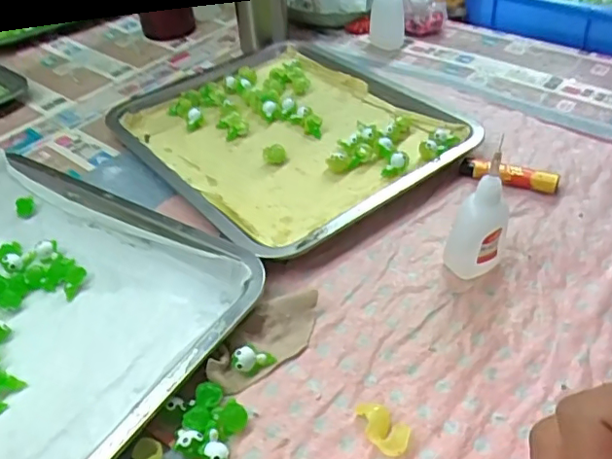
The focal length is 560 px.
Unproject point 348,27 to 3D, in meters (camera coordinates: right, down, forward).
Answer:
(0.054, -0.256, 0.712)

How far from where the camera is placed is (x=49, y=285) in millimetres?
421

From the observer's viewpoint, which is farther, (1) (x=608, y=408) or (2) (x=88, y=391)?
(2) (x=88, y=391)

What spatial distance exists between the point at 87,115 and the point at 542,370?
51.7 cm

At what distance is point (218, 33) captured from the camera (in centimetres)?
75.5

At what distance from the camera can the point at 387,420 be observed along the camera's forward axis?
0.325 meters

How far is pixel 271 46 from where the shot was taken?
0.682 m

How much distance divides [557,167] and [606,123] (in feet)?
0.327

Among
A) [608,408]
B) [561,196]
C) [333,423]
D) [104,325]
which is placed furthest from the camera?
[561,196]

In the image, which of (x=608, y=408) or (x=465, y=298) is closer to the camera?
(x=608, y=408)

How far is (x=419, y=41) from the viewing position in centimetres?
66.2

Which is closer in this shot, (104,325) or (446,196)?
(104,325)

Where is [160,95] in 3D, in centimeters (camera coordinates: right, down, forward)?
(-15.8, -14.5, 60.9)

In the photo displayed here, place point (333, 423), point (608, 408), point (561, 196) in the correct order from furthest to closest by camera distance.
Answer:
point (561, 196) → point (333, 423) → point (608, 408)

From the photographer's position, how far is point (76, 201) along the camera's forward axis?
0.491m

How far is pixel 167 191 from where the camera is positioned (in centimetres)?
49.3

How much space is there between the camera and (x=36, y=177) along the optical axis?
515mm

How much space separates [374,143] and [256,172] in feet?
0.366

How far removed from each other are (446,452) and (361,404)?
5.4 cm

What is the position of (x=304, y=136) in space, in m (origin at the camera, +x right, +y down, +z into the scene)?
(-0.002, -0.092, 0.553)

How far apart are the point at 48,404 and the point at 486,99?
0.476 m

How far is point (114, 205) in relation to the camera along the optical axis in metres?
0.472

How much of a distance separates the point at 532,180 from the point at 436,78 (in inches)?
7.68
